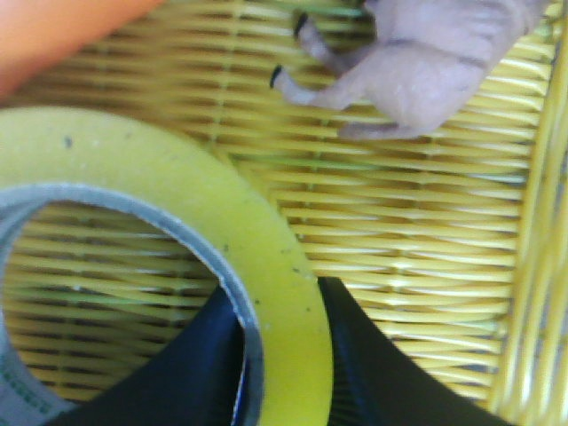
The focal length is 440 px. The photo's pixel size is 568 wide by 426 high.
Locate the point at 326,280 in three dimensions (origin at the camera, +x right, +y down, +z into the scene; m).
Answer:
(0.011, 0.019, 0.108)

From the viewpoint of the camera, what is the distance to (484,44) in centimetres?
11.2

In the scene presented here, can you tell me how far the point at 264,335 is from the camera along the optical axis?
0.085m

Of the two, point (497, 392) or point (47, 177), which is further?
point (497, 392)

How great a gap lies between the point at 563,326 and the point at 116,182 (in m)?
0.130

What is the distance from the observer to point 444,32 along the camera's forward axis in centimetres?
11.1

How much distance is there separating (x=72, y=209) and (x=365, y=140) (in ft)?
0.309

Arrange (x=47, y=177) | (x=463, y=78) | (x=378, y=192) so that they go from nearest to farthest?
(x=47, y=177) → (x=463, y=78) → (x=378, y=192)

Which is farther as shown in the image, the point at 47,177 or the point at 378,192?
the point at 378,192

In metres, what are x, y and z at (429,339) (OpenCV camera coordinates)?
(0.049, 0.045, 0.144)

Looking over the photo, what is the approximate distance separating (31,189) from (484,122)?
12.5 centimetres

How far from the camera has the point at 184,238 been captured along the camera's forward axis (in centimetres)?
8.2

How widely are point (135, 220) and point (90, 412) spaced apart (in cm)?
8.3

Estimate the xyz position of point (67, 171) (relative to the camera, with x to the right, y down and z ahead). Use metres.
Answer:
(-0.037, -0.005, 0.077)

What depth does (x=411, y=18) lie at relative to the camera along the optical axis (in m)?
0.112

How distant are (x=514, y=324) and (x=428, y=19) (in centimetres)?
9.8

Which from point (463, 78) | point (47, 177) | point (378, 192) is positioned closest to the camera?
point (47, 177)

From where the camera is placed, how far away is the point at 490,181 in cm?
14.0

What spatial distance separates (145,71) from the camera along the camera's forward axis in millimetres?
133

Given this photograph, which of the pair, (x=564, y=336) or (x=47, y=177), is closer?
(x=47, y=177)

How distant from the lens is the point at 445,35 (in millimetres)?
111

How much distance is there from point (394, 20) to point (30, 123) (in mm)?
89

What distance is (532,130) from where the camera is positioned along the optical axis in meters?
0.138
